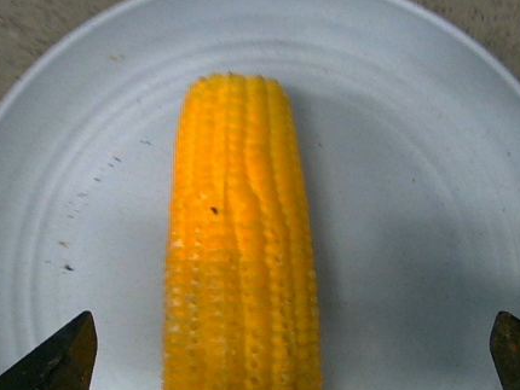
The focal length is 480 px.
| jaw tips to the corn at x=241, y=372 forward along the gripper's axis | 0.6 inches |
